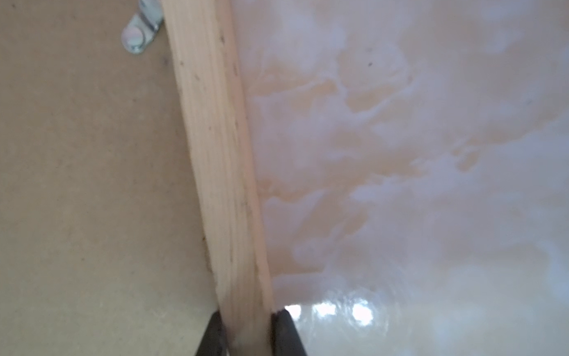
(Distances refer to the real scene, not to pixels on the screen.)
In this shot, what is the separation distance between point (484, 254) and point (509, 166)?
0.089ft

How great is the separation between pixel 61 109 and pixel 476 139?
0.14m

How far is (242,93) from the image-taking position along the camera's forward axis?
83mm

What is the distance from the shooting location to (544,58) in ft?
0.28

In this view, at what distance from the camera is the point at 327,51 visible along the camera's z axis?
83 millimetres

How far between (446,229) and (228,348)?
7.8 cm

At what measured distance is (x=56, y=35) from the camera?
0.272ft

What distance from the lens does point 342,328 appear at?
0.10m

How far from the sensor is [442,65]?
3.31 inches

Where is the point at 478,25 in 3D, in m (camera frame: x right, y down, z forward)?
(0.052, -0.039, 0.082)

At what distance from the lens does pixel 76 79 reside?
8.6 centimetres

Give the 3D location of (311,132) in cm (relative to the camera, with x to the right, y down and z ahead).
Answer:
(0.8, -1.3, 8.8)

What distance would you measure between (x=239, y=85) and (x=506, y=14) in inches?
2.91

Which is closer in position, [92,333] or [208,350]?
[208,350]

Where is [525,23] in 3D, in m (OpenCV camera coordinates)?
(0.063, -0.039, 0.082)

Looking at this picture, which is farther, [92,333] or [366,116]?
[92,333]

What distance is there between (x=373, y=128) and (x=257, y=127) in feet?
0.12

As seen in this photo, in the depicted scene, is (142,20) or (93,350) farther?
(93,350)

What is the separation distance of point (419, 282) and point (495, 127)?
1.99 inches

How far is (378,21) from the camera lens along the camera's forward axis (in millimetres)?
81

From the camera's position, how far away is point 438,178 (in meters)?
0.09
